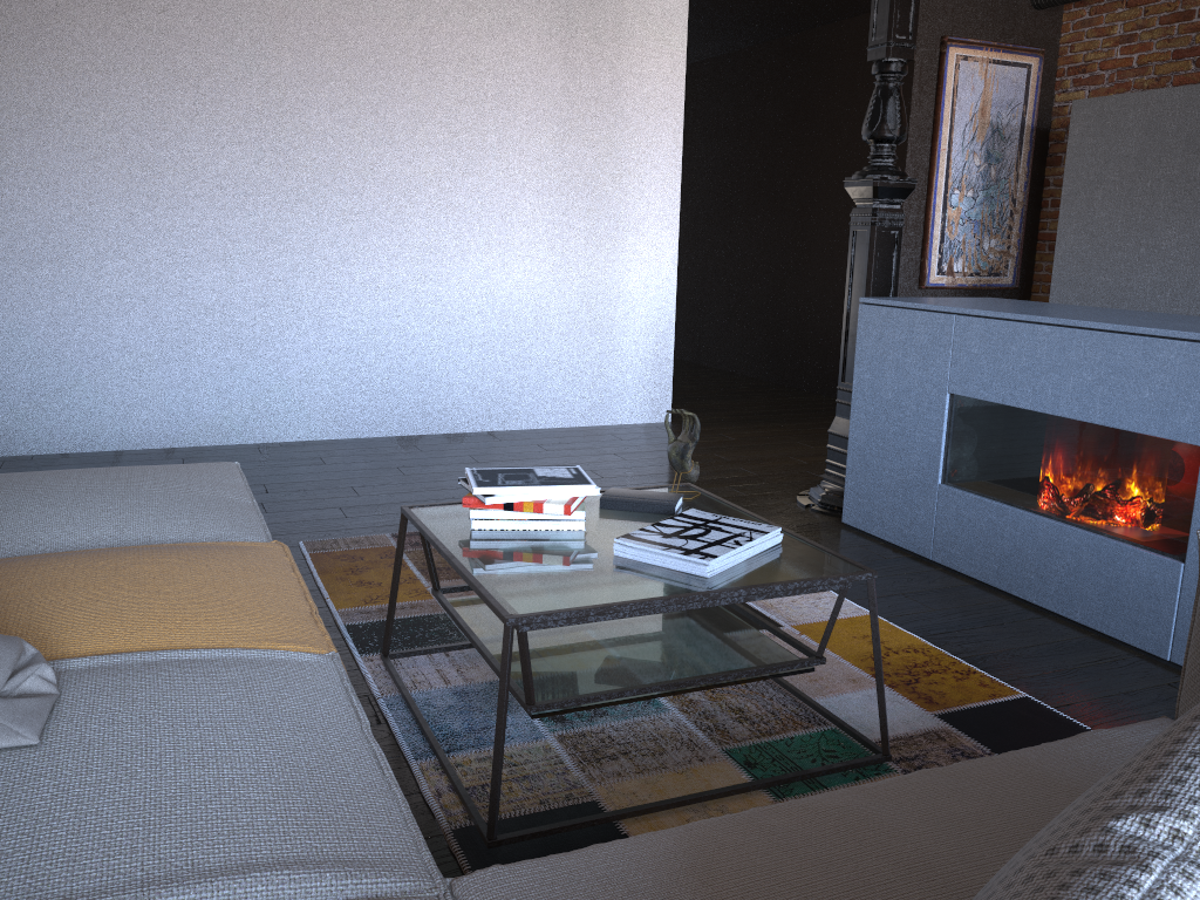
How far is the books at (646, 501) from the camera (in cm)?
246.2
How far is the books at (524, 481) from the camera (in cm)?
231.3
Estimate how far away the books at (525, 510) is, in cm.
232.8
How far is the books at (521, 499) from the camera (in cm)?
231.7
